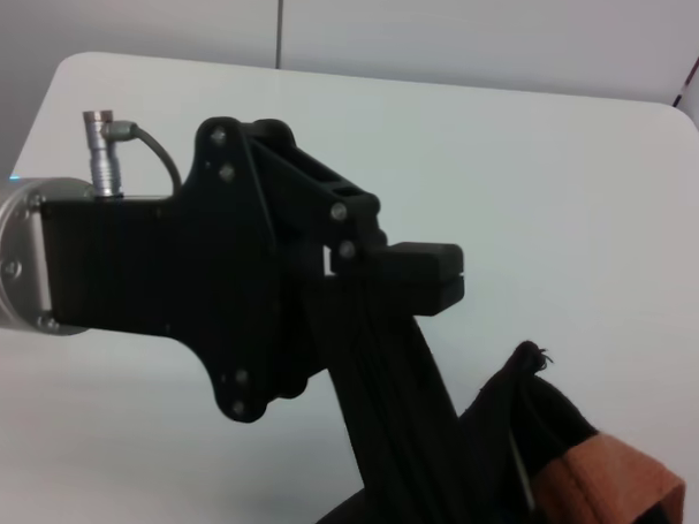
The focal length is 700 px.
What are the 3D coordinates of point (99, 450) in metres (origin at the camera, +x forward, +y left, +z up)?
(0.379, 0.135, -0.102)

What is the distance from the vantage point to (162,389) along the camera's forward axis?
0.408 m

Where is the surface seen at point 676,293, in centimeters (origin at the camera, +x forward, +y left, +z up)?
(51.5, -24.0, -2.3)

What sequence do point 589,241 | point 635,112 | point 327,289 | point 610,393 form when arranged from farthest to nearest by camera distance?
point 635,112
point 589,241
point 610,393
point 327,289

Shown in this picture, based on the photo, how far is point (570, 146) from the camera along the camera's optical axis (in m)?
0.621

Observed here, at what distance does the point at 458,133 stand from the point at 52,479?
1.373ft

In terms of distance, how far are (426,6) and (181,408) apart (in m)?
0.427

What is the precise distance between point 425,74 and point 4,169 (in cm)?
46.7

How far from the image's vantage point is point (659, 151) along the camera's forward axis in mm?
633

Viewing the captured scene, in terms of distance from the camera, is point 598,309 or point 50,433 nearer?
point 50,433

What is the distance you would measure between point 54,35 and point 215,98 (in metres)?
0.180

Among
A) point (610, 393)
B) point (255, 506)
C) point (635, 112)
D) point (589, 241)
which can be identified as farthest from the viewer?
point (635, 112)

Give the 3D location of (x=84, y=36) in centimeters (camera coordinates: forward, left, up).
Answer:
(65.4, 24.5, 20.9)

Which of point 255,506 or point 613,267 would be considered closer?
point 255,506

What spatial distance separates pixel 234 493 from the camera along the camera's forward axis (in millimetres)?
373

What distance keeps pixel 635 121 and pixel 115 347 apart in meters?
0.507

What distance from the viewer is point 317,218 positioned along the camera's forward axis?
18.1cm

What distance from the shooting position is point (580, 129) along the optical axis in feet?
2.099

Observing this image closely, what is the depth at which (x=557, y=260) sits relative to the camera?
52.2 cm

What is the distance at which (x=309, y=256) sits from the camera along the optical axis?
19.2 cm

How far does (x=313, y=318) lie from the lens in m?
0.184

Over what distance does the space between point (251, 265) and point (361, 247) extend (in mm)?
32

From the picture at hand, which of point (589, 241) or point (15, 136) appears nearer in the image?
point (589, 241)
